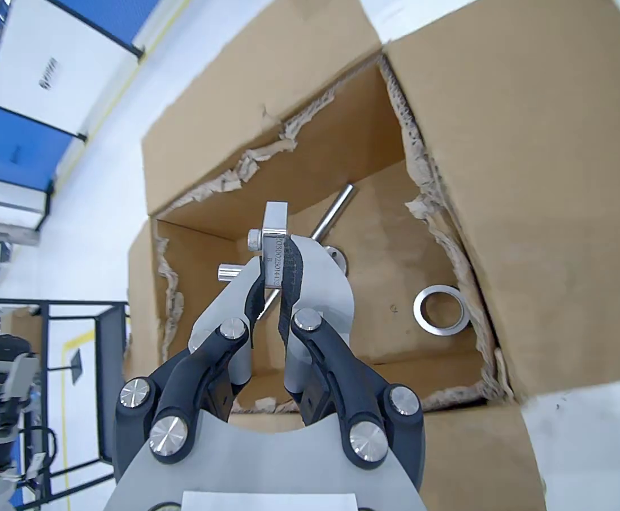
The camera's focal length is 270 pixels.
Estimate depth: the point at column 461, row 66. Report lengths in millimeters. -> It's about 162 mm away.
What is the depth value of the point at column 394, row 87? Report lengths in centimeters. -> Approximately 18.5 cm.
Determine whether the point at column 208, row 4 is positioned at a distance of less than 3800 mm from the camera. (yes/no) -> yes
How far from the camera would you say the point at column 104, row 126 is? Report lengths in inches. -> It's about 101.2 in away.
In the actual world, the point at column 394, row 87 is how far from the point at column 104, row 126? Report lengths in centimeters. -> Somewhere around 353.4 cm.
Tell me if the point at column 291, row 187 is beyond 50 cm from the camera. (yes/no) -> no
